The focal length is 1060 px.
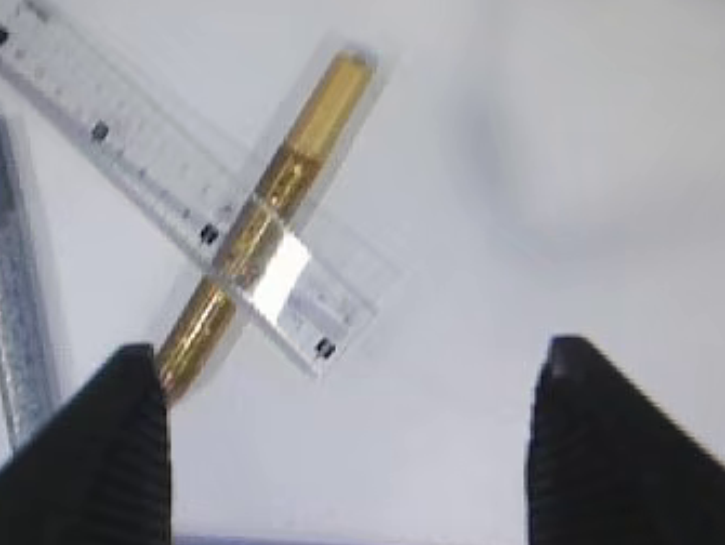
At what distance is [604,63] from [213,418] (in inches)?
6.43

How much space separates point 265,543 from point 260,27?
16.1cm

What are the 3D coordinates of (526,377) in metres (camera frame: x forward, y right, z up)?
(0.318, 0.048, -0.030)

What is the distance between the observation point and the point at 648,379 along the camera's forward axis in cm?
31.0

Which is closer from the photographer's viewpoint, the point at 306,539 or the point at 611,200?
the point at 611,200

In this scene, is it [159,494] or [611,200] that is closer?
[159,494]

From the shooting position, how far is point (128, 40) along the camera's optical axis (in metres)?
0.334

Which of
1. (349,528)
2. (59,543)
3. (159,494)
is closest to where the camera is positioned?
(59,543)

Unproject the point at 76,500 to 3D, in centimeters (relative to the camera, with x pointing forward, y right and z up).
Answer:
(8.7, -2.3, -1.8)

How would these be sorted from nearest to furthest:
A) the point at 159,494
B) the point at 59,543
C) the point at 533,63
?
1. the point at 59,543
2. the point at 159,494
3. the point at 533,63

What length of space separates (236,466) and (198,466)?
0.013 meters

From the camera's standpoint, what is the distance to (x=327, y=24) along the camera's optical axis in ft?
1.042

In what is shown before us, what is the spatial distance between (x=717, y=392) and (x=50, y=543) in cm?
25.7

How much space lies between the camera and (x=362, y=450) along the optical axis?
0.334 meters

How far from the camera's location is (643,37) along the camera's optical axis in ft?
0.975

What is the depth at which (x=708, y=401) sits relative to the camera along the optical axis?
307mm

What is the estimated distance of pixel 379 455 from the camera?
1.091 feet

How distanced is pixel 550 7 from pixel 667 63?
1.44 inches

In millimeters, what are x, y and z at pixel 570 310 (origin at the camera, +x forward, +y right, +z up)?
(313, 60, -11)

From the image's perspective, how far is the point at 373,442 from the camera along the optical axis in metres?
0.332

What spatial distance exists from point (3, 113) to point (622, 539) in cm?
30.1

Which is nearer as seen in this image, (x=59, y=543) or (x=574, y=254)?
(x=59, y=543)

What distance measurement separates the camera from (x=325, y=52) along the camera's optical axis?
31.9 cm
